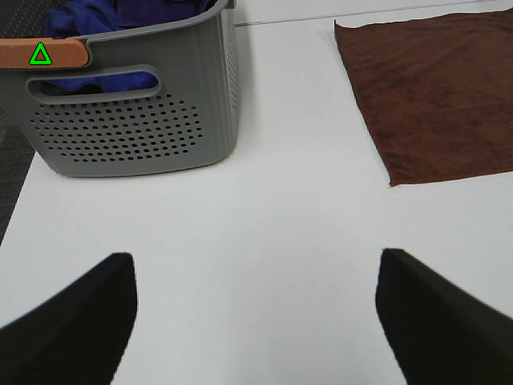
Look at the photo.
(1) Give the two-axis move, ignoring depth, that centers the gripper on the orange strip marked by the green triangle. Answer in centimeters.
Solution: 17.3 left, 4.9 up
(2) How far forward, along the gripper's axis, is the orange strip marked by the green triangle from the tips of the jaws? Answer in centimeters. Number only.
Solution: 24.4
